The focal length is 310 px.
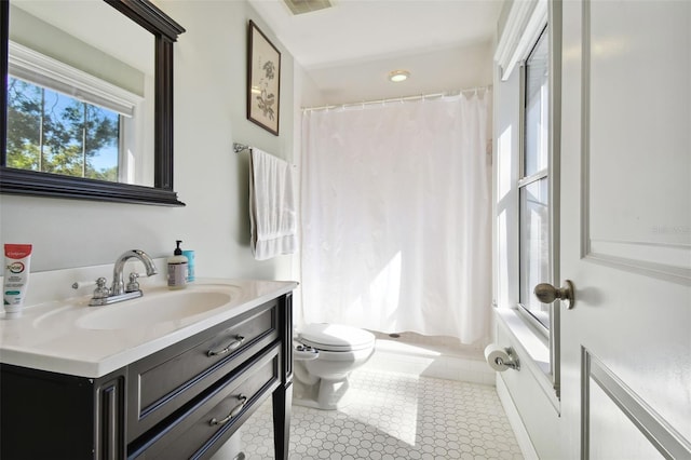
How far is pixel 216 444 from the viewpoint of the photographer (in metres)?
0.79

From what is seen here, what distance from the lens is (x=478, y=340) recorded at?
2150mm

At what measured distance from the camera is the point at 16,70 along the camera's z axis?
2.54 feet

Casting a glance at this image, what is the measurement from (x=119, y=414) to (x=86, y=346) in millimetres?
131

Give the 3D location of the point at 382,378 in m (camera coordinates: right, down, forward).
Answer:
(0.25, 1.01, 2.09)

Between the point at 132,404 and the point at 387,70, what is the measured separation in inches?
97.8

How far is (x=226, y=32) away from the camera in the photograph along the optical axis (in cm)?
154

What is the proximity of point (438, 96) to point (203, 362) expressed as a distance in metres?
2.12

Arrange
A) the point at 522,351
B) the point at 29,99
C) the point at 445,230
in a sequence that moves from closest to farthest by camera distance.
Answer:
the point at 29,99 → the point at 522,351 → the point at 445,230

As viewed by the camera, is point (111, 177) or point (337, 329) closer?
point (111, 177)

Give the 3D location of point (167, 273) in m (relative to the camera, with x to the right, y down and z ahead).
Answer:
(-0.64, 0.16, 1.12)

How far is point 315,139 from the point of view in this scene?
2414 mm

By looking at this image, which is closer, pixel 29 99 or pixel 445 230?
pixel 29 99

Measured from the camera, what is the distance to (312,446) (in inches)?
56.6

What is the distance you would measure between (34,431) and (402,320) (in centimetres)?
199

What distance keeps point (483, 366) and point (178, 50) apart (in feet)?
7.86

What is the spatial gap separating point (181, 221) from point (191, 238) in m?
0.09

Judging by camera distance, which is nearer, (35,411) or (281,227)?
(35,411)

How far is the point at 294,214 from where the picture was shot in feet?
6.63

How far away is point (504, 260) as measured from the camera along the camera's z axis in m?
1.73

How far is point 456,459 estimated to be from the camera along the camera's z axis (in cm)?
136

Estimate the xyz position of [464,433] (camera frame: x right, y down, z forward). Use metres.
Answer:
(0.59, 1.01, 1.53)

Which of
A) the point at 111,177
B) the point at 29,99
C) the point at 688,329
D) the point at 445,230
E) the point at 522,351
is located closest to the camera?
the point at 688,329
